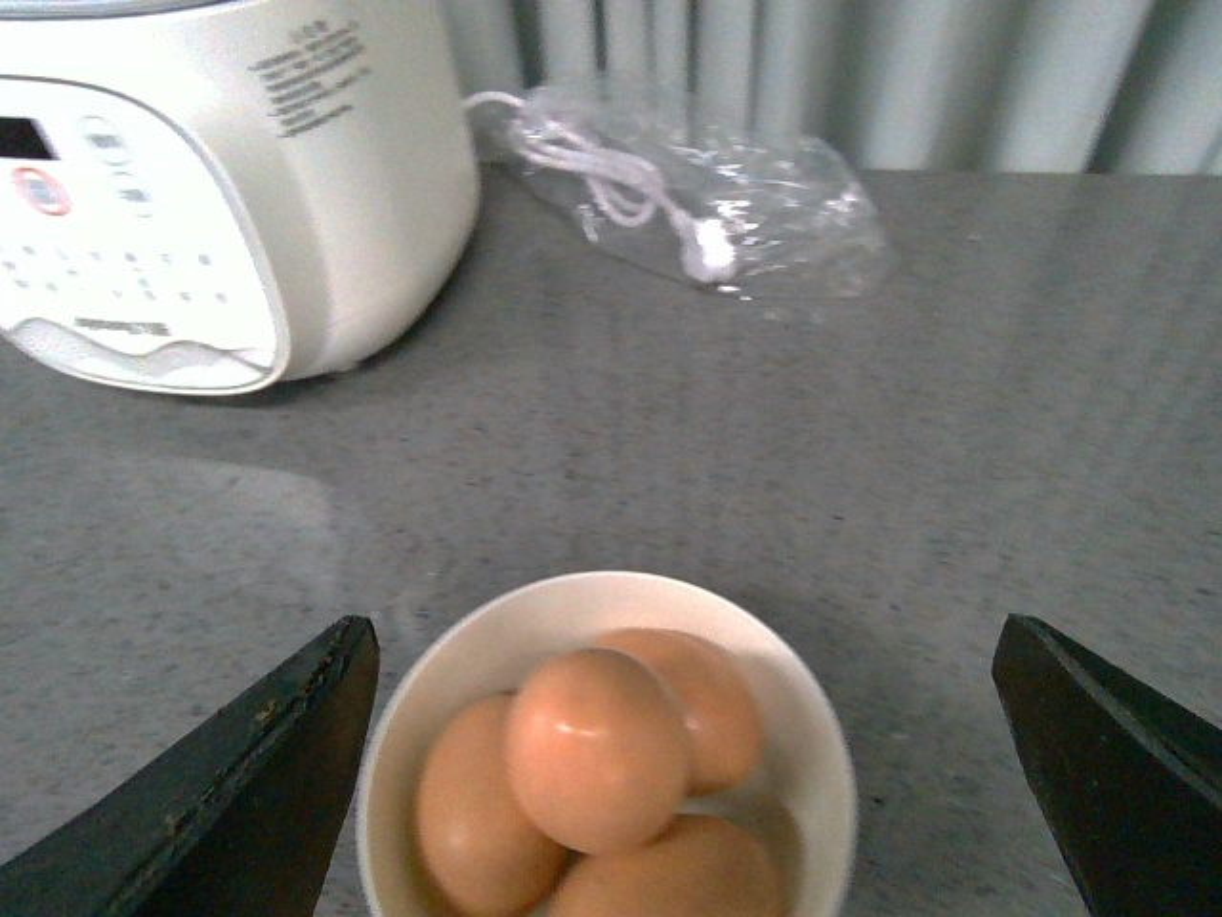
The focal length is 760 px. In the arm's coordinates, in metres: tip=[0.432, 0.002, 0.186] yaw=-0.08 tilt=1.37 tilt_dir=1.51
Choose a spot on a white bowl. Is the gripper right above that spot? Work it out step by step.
White bowl: at (799, 797)
Going straight down, the gripper lands at: (679, 900)
Offset right in the image ~ 0.032 m
Offset up in the image ~ 0.028 m
Image right, in the arm's axes = (cos(yaw), sin(yaw)) = (cos(-0.08), sin(-0.08)) = (0.997, -0.080)
Image up, in the arm's axes = (-sin(yaw), cos(yaw)) = (0.080, 0.997)
Move = offset right * image right + offset up * image up = 0.032 * (0.997, -0.080) + 0.028 * (0.080, 0.997) = (0.034, 0.025) m
Goal = tip + move = (0.432, 0.002) + (0.034, 0.025) = (0.466, 0.027) m
Length of the move = sqrt(0.034**2 + 0.025**2) = 0.042 m
Lined up (within 0.02 m)? 0.042 >= 0.02, so no
